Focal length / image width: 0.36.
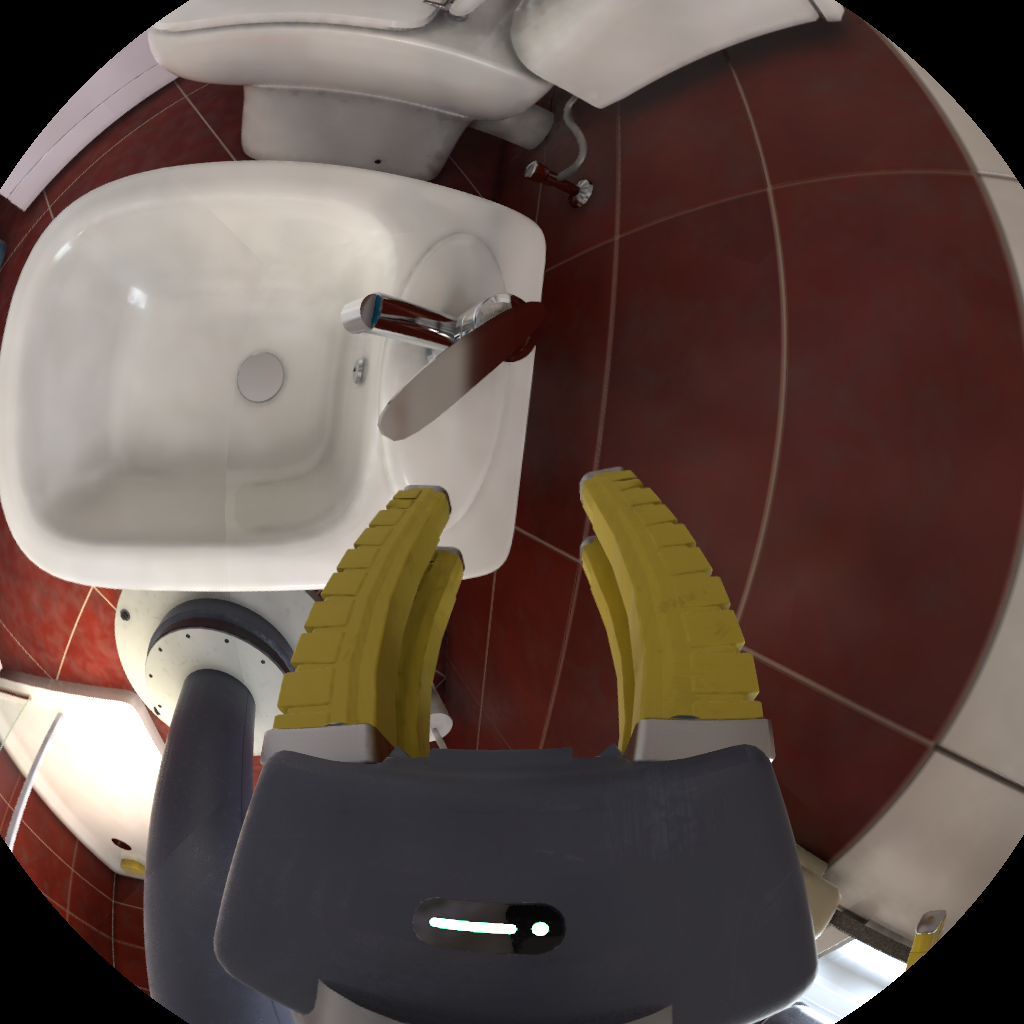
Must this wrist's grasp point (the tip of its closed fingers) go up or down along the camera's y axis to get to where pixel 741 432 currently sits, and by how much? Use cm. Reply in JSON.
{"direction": "up", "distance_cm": 7.0}

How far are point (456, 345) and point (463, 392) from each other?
25mm

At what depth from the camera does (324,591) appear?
90mm

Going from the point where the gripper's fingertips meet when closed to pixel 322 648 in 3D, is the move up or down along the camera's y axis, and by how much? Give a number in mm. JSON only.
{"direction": "down", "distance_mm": 24}

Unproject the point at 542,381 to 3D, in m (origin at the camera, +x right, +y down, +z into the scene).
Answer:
(0.042, -0.180, 0.480)

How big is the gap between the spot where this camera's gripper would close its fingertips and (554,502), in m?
0.318

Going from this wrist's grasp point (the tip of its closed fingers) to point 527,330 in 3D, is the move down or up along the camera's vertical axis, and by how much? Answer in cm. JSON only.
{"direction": "up", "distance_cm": 11.3}

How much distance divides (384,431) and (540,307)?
0.402 ft

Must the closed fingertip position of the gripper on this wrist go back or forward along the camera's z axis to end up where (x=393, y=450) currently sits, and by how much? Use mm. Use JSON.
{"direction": "forward", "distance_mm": 140}

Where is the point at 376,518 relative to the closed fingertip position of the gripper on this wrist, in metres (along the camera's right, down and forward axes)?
(-0.050, -0.005, -0.026)

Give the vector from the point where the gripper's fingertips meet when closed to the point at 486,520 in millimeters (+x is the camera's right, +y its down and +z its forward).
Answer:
(-27, 1, 204)

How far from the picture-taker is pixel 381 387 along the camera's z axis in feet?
0.889

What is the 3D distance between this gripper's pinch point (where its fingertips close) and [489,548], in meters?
0.217

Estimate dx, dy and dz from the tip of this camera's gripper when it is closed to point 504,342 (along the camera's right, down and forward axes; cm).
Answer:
(-0.7, -10.0, 3.8)

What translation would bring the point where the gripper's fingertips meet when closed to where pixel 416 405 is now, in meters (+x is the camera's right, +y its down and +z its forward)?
(-0.047, -0.057, 0.014)

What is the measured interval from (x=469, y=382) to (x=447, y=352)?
0.76 inches

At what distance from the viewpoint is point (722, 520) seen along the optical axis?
10.26 inches

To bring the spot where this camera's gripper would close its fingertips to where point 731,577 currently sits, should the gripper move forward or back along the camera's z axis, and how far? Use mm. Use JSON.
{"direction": "forward", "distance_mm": 105}

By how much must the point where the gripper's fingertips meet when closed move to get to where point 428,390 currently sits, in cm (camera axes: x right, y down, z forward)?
(-4.2, -6.5, 1.7)

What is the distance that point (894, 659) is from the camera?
0.417 feet
